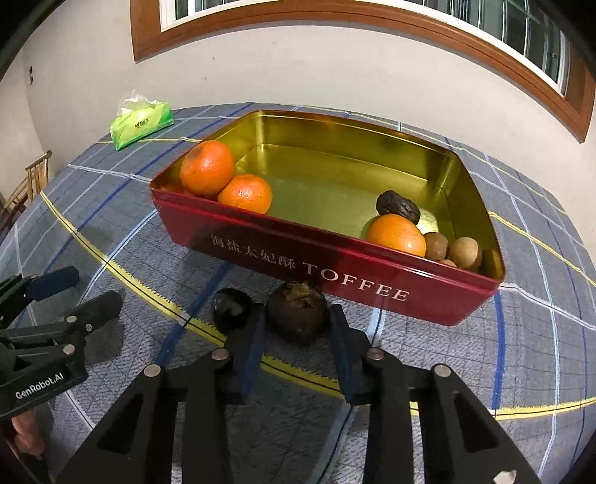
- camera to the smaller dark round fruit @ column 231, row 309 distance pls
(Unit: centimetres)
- The depth is 10.9 centimetres.
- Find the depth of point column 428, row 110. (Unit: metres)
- Approximately 0.418 metres.
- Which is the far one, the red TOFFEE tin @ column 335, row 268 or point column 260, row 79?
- I'd go with point column 260, row 79.
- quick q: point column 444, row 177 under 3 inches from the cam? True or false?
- False.
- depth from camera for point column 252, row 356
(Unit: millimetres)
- Looks like 82 millimetres.
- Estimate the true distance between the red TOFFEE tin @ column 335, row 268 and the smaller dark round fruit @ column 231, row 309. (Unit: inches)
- Looks like 2.2 inches.
